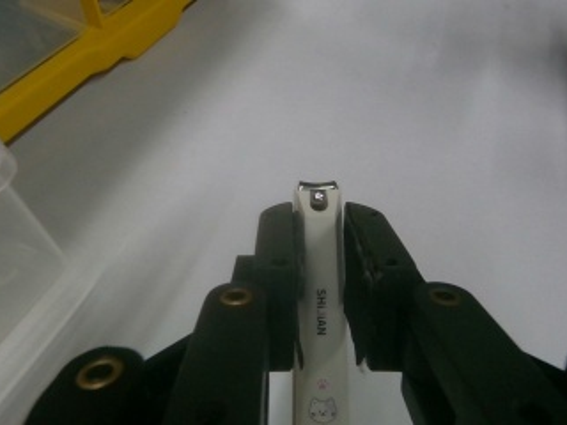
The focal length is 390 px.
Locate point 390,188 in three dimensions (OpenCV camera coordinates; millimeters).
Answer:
(60, -13, 217)

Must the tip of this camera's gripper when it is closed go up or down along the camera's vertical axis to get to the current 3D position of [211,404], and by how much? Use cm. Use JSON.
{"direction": "down", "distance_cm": 1.7}

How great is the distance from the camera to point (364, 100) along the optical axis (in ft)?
0.836

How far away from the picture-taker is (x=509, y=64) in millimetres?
295

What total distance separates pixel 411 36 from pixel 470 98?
7.3cm

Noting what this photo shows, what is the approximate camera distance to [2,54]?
18.7cm

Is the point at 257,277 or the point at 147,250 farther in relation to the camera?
the point at 147,250

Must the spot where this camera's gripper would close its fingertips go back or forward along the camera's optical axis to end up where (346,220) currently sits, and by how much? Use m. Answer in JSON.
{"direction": "back", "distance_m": 0.021}

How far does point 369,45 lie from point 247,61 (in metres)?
0.096

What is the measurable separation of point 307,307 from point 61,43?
21.0 cm

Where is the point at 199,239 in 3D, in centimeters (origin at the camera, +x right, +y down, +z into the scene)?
(-4.1, 1.3, 18.6)

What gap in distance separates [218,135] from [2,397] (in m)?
0.155

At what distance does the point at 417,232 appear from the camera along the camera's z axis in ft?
0.667

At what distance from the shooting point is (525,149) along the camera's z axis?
24.7 cm

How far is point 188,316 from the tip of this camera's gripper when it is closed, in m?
0.082

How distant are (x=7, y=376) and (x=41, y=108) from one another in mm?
134

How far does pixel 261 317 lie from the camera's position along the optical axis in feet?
0.210

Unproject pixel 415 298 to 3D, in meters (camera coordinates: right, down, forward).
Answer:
(0.024, 0.016, 0.070)

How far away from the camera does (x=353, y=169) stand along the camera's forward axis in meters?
0.222

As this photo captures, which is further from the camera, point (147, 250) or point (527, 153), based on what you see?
point (527, 153)

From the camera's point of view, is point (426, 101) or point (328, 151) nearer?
point (328, 151)

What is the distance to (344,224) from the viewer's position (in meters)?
0.092

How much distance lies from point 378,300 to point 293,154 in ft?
0.517

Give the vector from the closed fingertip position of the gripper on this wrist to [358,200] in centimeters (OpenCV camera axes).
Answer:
(3.2, -1.4, 9.6)

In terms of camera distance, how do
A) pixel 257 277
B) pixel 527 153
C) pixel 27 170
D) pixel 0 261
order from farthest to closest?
pixel 527 153, pixel 27 170, pixel 0 261, pixel 257 277

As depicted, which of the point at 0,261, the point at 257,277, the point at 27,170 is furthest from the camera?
the point at 27,170

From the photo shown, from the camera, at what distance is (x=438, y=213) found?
21.2cm
